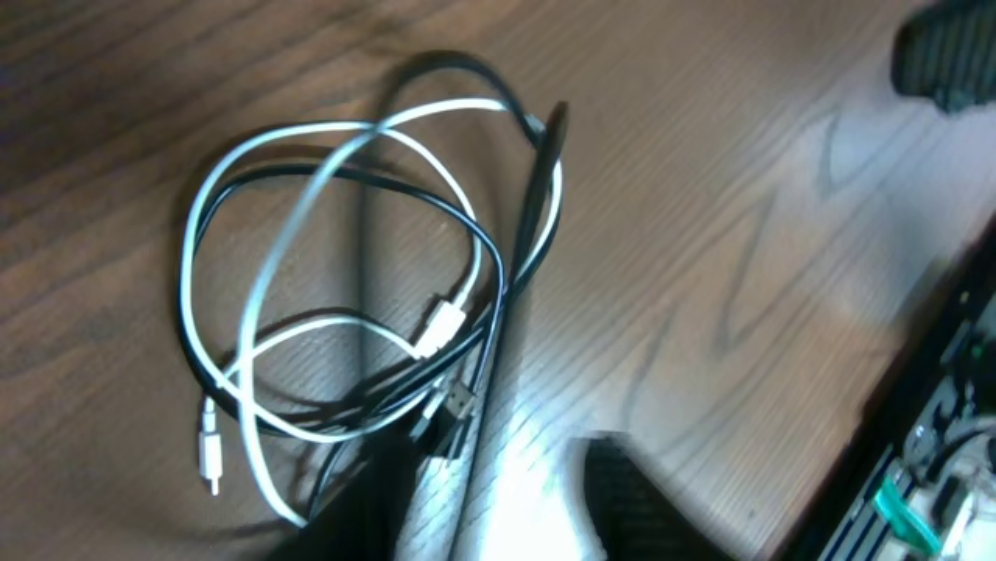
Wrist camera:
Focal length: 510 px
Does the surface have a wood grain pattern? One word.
Yes
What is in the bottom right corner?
It is part of a black-edged container or drawer holding assorted small items, including something teal.
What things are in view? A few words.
White and black cables, wooden surface, dark gripper fingers, open container of items
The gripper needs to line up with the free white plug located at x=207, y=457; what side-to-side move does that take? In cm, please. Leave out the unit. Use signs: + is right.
-11.5
